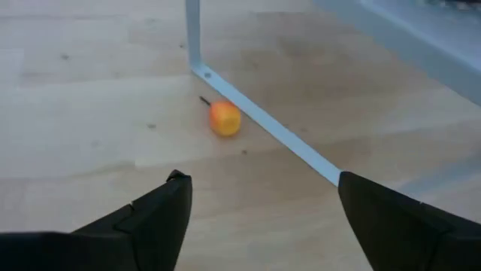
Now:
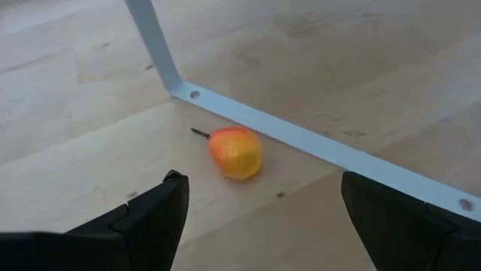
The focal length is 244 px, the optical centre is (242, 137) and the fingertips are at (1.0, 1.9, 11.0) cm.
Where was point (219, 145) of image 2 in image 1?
[215, 110]
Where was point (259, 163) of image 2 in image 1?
[237, 129]
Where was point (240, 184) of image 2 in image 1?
[221, 139]
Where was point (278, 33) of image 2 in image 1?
[279, 50]
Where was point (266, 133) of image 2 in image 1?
[248, 114]
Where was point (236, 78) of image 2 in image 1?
[238, 72]
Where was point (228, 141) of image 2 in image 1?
[222, 109]
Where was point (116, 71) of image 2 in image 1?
[157, 43]
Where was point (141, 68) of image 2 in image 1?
[175, 45]
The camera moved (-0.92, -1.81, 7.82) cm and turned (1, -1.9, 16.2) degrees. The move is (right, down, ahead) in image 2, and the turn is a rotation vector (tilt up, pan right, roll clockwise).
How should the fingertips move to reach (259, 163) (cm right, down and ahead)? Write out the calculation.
Match in image 1: (237, 129)
Lens distortion: small
With the camera's turn undone = (237, 129) rotated by (-1, 1.9, -16.2) degrees = (244, 134)
Disparity in y = 134 - 163 = -29 px
Pixels from centre = 134 - 137 = -3 px
Depth = (focal length * move down - pixels from centre * move ahead) / disparity = (244 * (-1.81) - (-3) * 7.82) / (-29) = (-441.64 - (-23.46)) / (-29) = -418.18 / (-29) = 14.4 cm
Right of the camera = (x - centre x) * depth / focal length = (259 - 242) * 14.4 / 244 = 1.0 cm
Down from the camera = (y - centre y) * depth / focal length = (163 - 137) * 14.4 / 244 = 1.5 cm
From the fingertips = (right, down, depth) - fingertips = (1.0, 1.5, 14.4) - (1.0, 1.9, 11.0) = (0.0, -0.4, 3.4) cm
If I closed now, would that point be between the fingertips? no
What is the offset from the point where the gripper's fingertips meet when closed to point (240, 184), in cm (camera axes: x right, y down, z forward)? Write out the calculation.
Match in image 1: (221, 139)
Lens distortion: small
With the camera's turn undone = (221, 139) rotated by (-1, 1.9, -16.2) degrees = (231, 148)
Disparity in y = 148 - 184 = -36 px
Pixels from centre = 148 - 137 = 11 px
Depth = (focal length * move down - pixels from centre * move ahead) / disparity = (244 * (-1.81) - 11 * 7.82) / (-36) = (-441.64 - 86.02) / (-36) = -527.66 / (-36) = 14.7 cm
Right of the camera = (x - centre x) * depth / focal length = (240 - 242) * 14.7 / 244 = -0.1 cm
Down from the camera = (y - centre y) * depth / focal length = (184 - 137) * 14.7 / 244 = 2.8 cm
From the fingertips = (right, down, depth) - fingertips = (-0.1, 2.8, 14.7) - (1.0, 1.9, 11.0) = (-1.1, 0.9, 3.7) cm
If I closed now, would that point be between the fingertips? no
